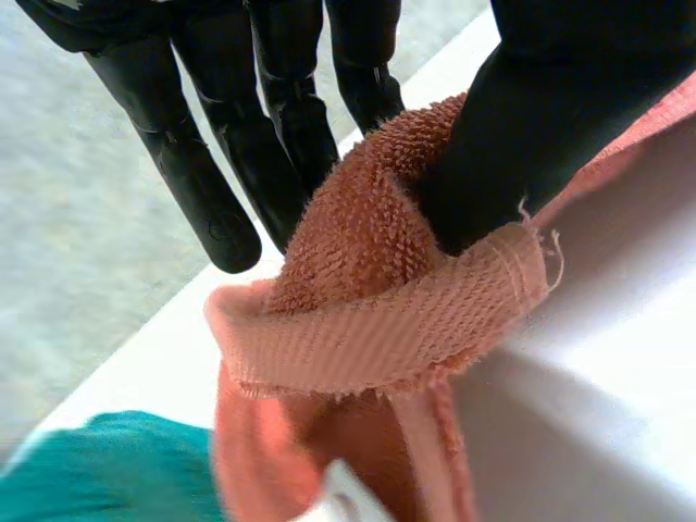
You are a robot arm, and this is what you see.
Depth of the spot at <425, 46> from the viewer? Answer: 69.3 centimetres
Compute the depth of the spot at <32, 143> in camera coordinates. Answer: 47.3 centimetres
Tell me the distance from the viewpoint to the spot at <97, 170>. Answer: 51.0 centimetres
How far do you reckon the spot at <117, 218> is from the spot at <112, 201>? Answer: 2.1 centimetres
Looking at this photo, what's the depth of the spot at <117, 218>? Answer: 53.3 centimetres
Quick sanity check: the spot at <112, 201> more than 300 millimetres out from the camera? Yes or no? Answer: yes
